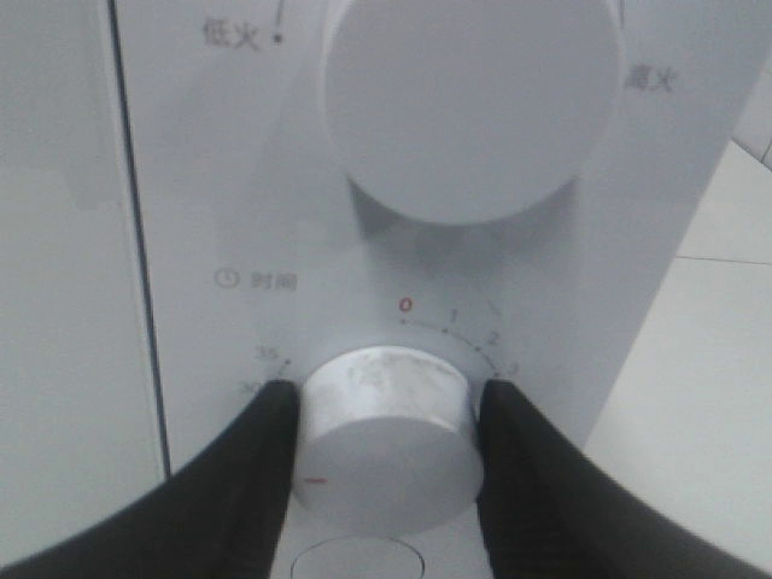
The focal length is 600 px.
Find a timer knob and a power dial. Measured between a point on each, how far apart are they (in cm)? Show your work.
Timer knob: pixel (384, 445), depth ≈ 10.4 cm
Power dial: pixel (471, 101), depth ≈ 7.2 cm
Offset in the image plane ≈ 5.1 cm
Depth offset = 10.4 - 7.2 = 3.2 cm
Total distance = √(offset in the image plane² + depth offset²) = √(5.1² + 3.2²) = 6.0 cm
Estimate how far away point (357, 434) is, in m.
0.10
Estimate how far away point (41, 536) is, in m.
0.14
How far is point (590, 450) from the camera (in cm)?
26.2
